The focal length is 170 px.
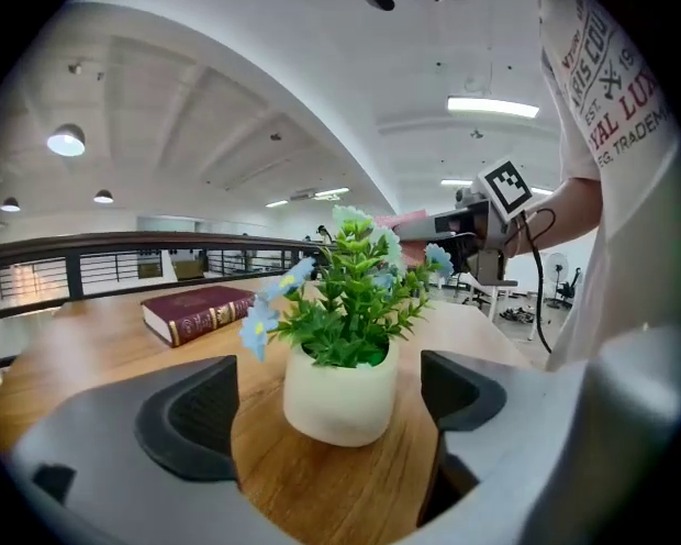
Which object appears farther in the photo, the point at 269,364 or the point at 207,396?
the point at 269,364

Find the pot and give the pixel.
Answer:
[341,395]

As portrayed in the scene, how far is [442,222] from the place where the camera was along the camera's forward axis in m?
0.186

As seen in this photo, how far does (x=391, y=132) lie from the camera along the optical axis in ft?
8.438

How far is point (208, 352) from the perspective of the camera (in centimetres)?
19.0

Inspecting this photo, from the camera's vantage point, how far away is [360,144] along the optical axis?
1977 mm

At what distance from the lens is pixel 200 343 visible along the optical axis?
0.205m

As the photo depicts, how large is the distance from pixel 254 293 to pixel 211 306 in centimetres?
12.3

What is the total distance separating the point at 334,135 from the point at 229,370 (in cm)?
192.6

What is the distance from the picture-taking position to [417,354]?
227mm

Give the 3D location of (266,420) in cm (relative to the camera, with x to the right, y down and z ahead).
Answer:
(-6.7, 13.6, 11.3)

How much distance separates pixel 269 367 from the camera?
0.622 ft

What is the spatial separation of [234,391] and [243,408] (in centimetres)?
7.7

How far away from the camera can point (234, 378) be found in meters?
0.082

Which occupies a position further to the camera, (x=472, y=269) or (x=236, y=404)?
(x=472, y=269)

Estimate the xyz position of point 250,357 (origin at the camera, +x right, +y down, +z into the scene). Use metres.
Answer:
(-0.127, 0.122, 0.203)

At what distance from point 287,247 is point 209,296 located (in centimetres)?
84.7

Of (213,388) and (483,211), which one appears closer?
(213,388)
